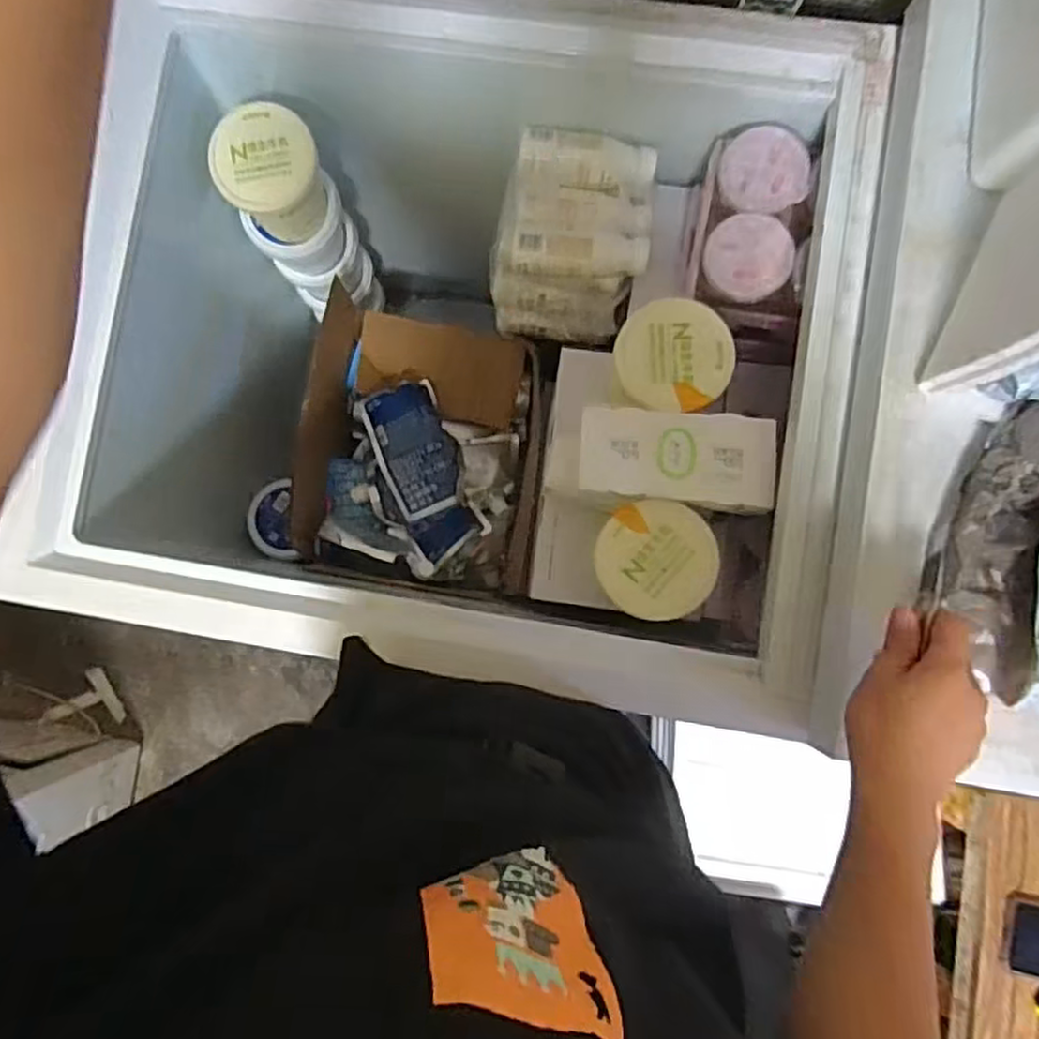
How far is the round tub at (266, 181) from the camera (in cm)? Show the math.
Opposite edges: (271, 102), (272, 237)
Actual span ≈ 16.0 cm
Span in the image = √((272 − 271)² + (237 − 102)²) = 135 px
Focal length ≈ 710 px
Depth = focal length × actual span / span in the image = 710 × 16.0 / 135 = 84.1 cm
